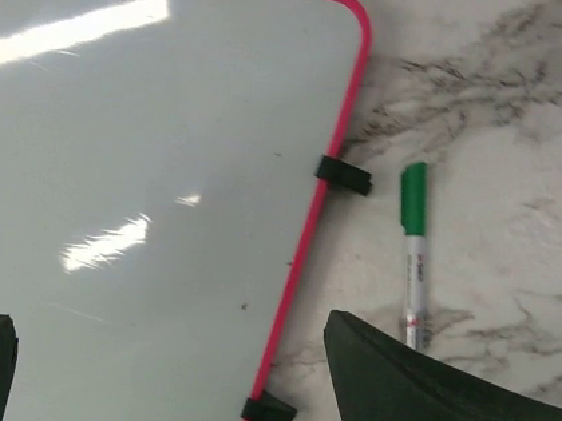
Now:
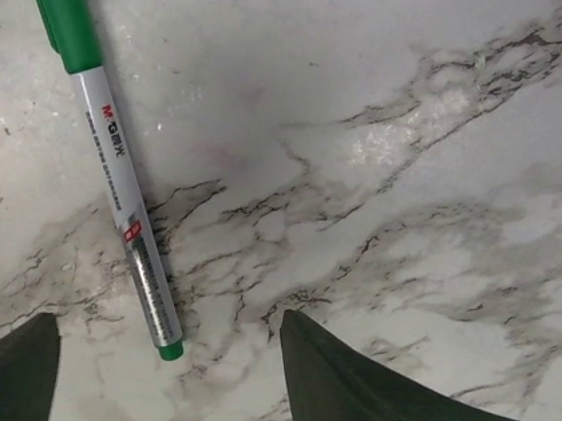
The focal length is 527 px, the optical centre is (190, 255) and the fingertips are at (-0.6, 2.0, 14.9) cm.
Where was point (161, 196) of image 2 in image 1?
[432, 312]
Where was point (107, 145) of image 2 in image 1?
[414, 273]
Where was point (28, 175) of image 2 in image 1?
[360, 281]
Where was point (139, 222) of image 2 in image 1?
[418, 320]
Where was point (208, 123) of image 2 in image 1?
[473, 278]
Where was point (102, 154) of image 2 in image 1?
[410, 277]
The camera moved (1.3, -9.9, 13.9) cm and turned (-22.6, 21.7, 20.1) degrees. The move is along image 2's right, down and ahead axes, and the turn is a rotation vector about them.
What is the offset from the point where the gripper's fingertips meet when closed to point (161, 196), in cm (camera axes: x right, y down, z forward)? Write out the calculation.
Same point in image 1: (432, 312)
Lens distortion: small
With the camera's turn undone = (432, 312) rotated by (22.6, -21.7, -20.1) degrees = (194, 55)
Disparity in y = 55 - 196 = -141 px
Pixels from centre = 55 - 255 = -200 px
Depth = (focal length · move down - pixels from centre · move ahead) / disparity = (527 · (-9.9) - (-200) · 13.9) / (-141) = (-5217.3 - (-2780)) / (-141) = -2437.3 / (-141) = 17.3 cm
Right of the camera = (x - centre x) · depth / focal length = (161 - 190) · 17.3 / 527 = -1.0 cm
Down from the camera = (y - centre y) · depth / focal length = (196 - 255) · 17.3 / 527 = -1.9 cm
Offset = (right, down, depth) - fingertips = (-1.0, -1.9, 17.3) - (-0.6, 2.0, 14.9) = (-0.4, -3.9, 2.4) cm
Between the fingers? no
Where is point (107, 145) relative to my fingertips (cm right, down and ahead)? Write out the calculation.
Same point in image 1: (414, 273)
Lens distortion: small
With the camera's turn undone = (414, 273) rotated by (22.6, -21.7, -20.1) degrees = (169, 20)
Disparity in y = 20 - 145 = -125 px
Pixels from centre = 20 - 255 = -235 px
Depth = (focal length · move down - pixels from centre · move ahead) / disparity = (527 · (-9.9) - (-235) · 13.9) / (-125) = (-5217.3 - (-3266.5)) / (-125) = -1950.8 / (-125) = 15.6 cm
Right of the camera = (x - centre x) · depth / focal length = (107 - 190) · 15.6 / 527 = -2.5 cm
Down from the camera = (y - centre y) · depth / focal length = (145 - 255) · 15.6 / 527 = -3.3 cm
Offset = (right, down, depth) - fingertips = (-2.5, -3.3, 15.6) - (-0.6, 2.0, 14.9) = (-1.9, -5.3, 0.7) cm
Between the fingers? no
